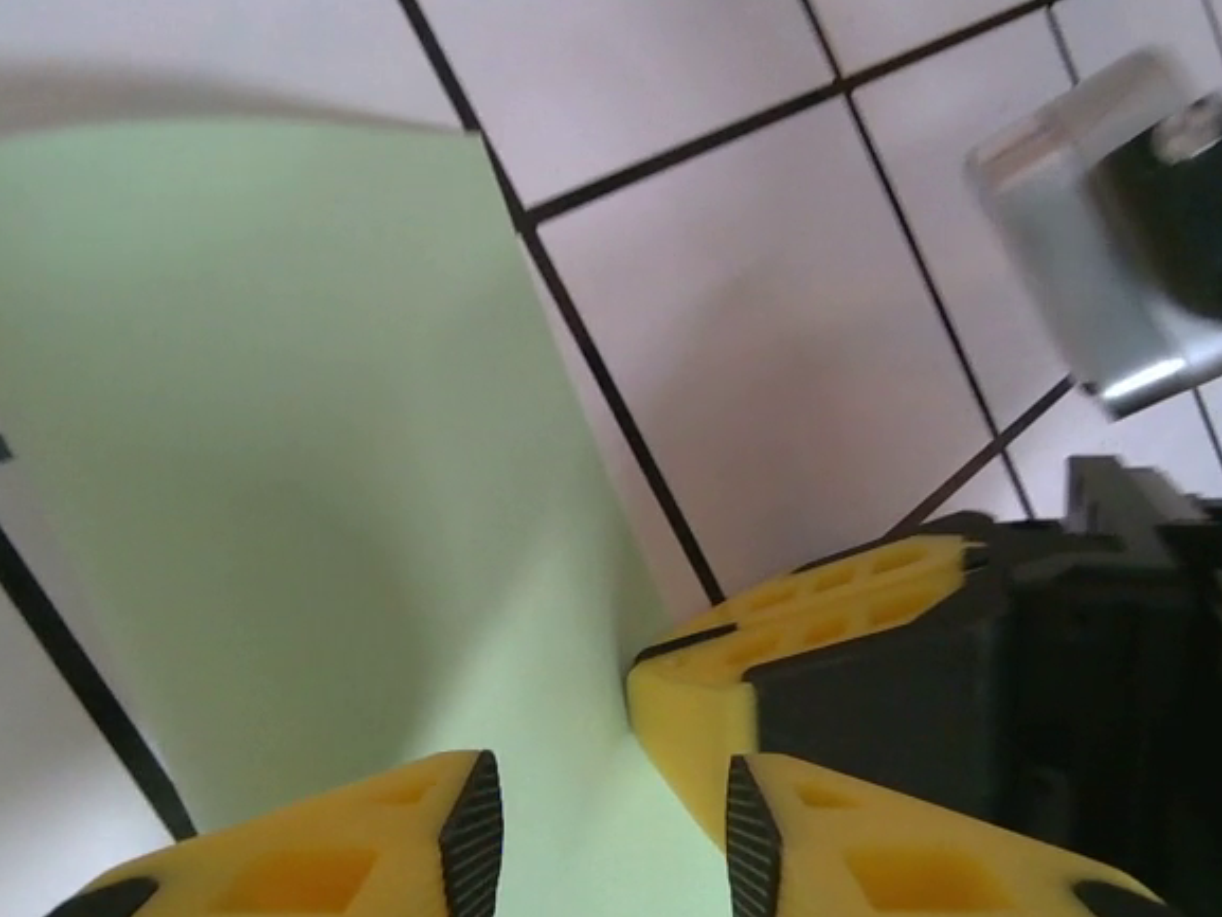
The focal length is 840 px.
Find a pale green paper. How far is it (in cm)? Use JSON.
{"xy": [259, 342], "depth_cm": 13.3}
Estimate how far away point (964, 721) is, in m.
0.11
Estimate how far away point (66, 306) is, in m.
0.12
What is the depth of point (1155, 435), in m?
0.26
